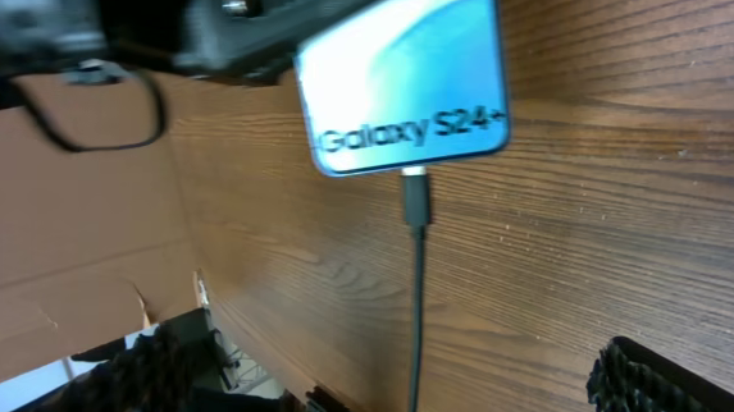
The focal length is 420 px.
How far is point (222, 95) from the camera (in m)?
0.555
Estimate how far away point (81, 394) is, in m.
0.065
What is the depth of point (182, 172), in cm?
75.4
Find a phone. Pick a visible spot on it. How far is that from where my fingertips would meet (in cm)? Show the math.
Where the fingertips would meet: at (401, 356), depth ≈ 9.5 cm
Phone: at (401, 76), depth ≈ 15.2 cm
Forward = object depth - fingertip depth = 15.2 - 9.5 = 5.7 cm
Right of the fingertips ≈ 0.0 cm
Down from the fingertips ≈ -8.2 cm
Straight-line distance = sqrt(forward^2 + right^2 + down^2) = sqrt(5.7^2 + 0.0^2 + (-8.2)^2) = 10.0 cm
